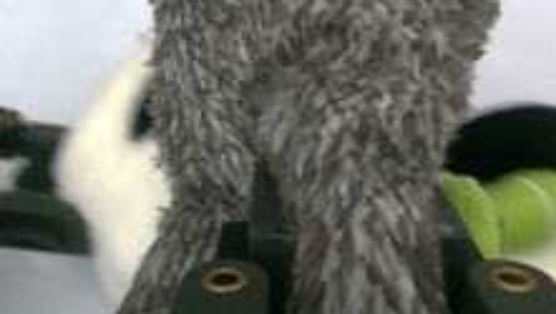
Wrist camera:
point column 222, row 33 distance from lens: 3.9 in
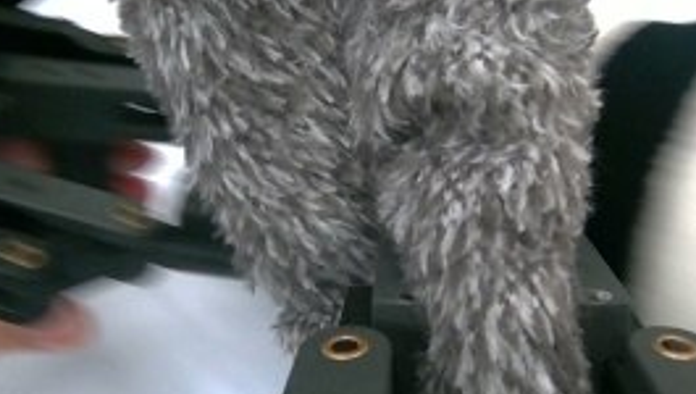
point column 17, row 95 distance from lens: 6.6 in
